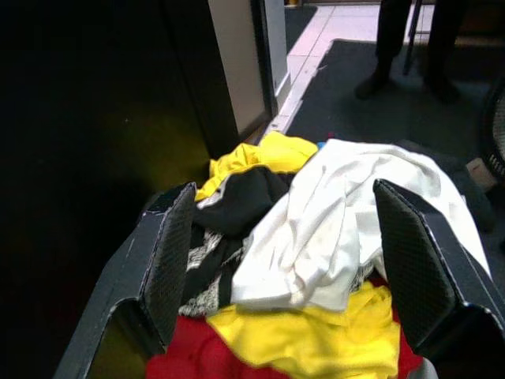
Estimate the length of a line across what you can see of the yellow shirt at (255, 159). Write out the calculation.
Physical size: about 14.9 cm
Opposite edges: (209, 173), (312, 143)
Size in pixels = sqrt((312 - 209)^2 + (173 - 143)^2) = 107 px
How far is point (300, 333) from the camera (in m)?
0.292
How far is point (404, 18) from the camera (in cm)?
120.1
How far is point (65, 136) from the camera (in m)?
0.265
